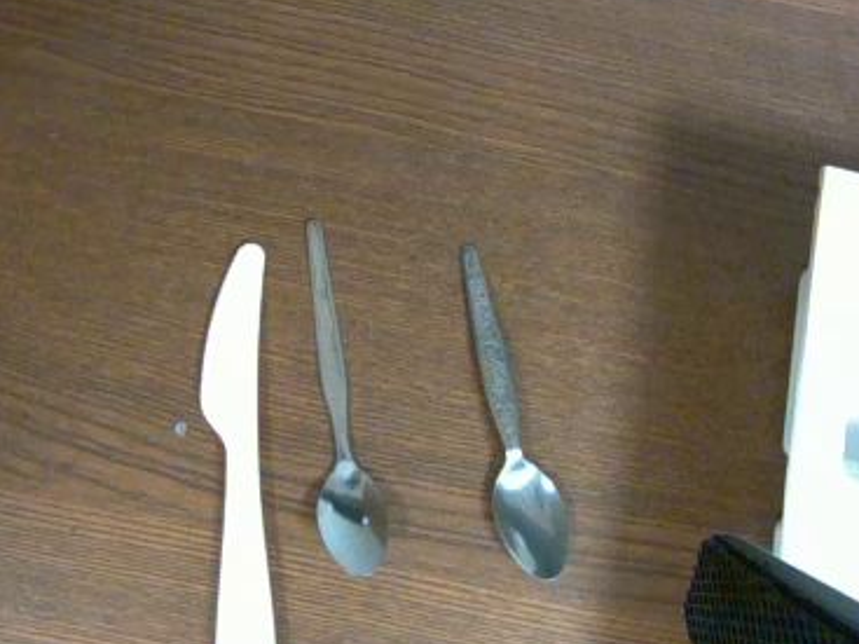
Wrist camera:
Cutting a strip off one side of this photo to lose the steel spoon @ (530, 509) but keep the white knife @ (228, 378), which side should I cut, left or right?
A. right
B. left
A
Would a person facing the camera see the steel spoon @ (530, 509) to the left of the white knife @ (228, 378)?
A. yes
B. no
A
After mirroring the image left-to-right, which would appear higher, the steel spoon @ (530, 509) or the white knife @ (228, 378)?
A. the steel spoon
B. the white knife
B
